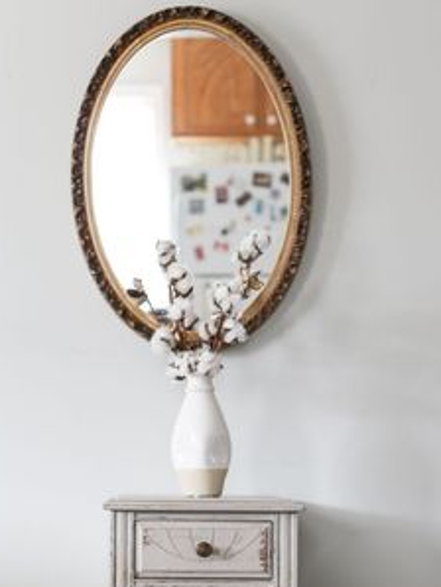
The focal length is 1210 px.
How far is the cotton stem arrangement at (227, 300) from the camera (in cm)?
244.7
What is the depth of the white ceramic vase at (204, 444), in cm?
241.2
